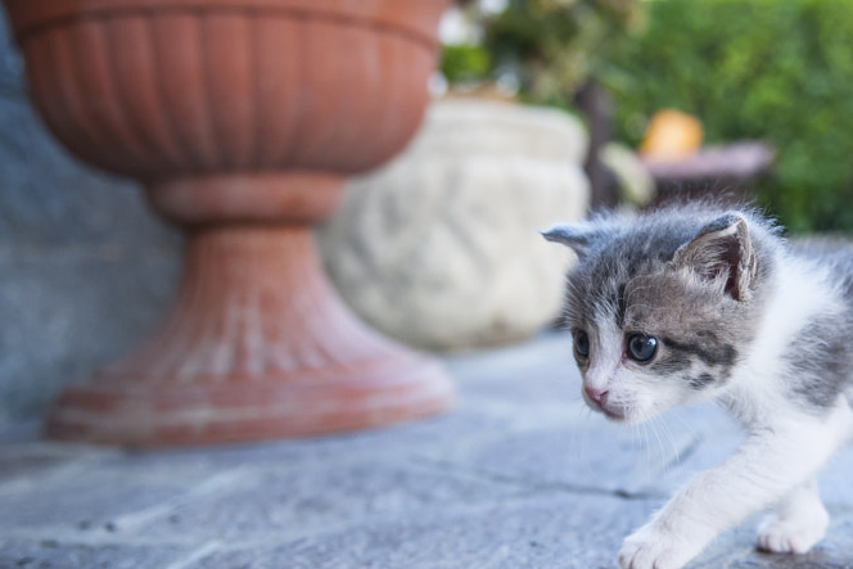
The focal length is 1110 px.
Input: Estimate how far the gray and white kitten @ (829,356) lies from the urn pedestal base @ (252,357) in the physical scene. Give it in inches. Digits only.
Output: 18.4
Input: How long do you think the urn pedestal base is? Give it in inches. Digits only.
Output: 10.5
Input: Estimate the distance between the camera and the urn pedestal base. Give it in inches. Digits only.
Output: 30.6
